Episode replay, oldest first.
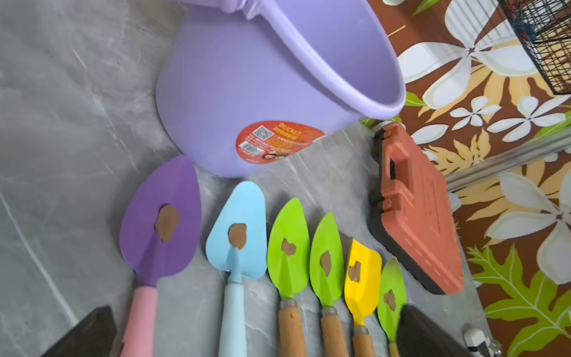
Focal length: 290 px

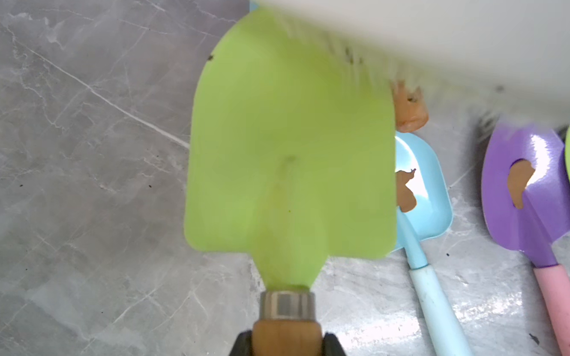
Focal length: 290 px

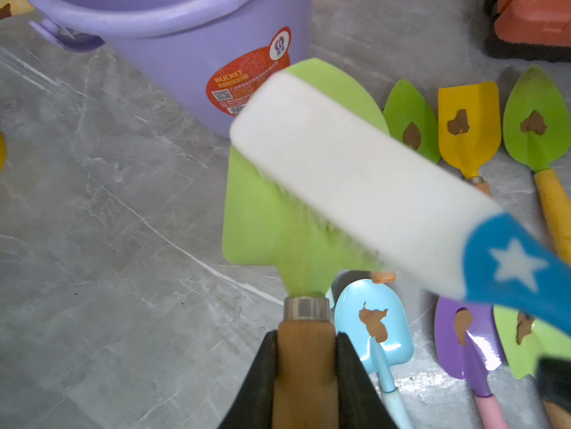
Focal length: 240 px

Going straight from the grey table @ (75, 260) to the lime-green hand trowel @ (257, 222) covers 32.8cm.
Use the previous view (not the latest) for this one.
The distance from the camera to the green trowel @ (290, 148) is 10.4cm.
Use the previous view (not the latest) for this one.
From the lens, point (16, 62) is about 28.7cm away.
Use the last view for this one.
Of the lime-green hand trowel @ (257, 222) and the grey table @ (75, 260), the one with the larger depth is the grey table.
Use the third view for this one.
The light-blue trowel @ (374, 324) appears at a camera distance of 24.2cm.
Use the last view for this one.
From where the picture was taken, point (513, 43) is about 24.5cm away.
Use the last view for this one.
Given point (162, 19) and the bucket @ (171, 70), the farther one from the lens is the bucket @ (171, 70).
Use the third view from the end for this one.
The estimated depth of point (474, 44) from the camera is 54.8cm.
